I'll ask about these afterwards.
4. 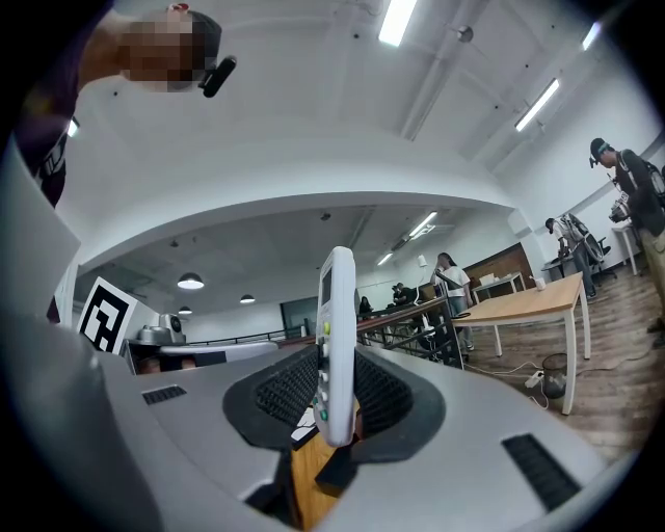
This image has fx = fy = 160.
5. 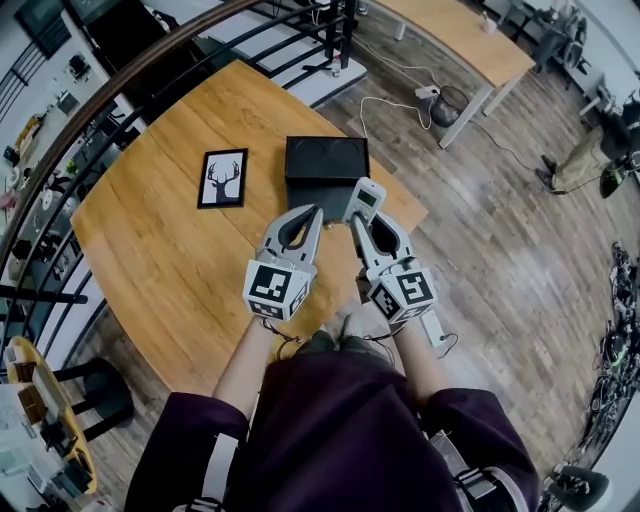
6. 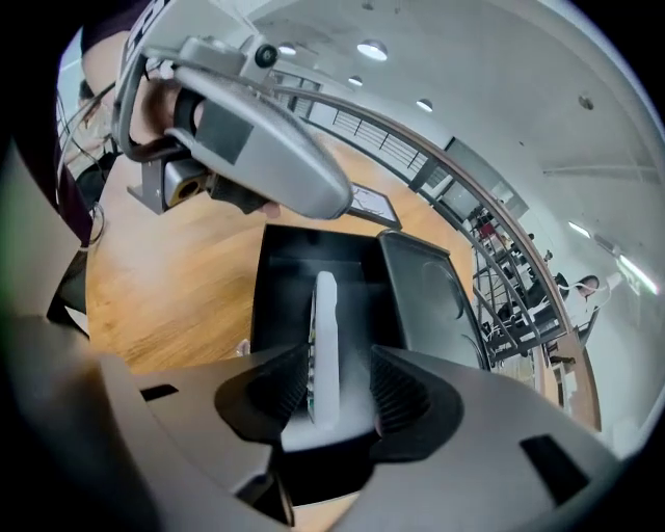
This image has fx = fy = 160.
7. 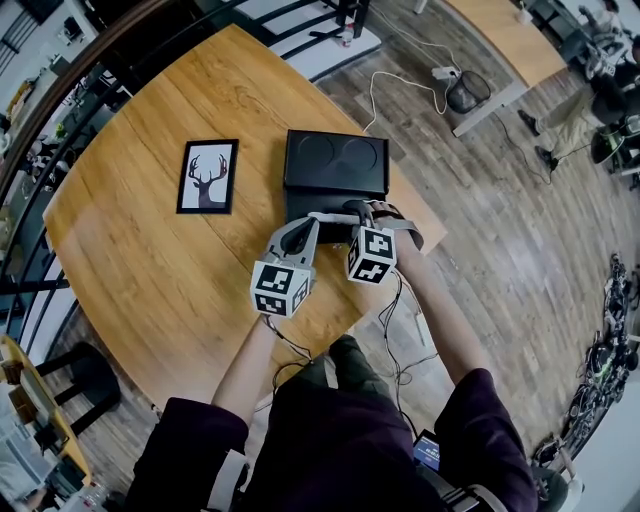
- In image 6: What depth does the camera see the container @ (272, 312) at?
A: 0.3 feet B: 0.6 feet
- B: 0.6 feet
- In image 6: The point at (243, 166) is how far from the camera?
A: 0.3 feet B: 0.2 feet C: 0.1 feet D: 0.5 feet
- B: 0.2 feet
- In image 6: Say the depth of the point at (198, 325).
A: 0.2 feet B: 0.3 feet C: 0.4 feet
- C: 0.4 feet
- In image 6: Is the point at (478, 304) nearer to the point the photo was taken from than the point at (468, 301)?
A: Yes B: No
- B: No
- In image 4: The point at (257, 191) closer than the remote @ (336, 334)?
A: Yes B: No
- B: No
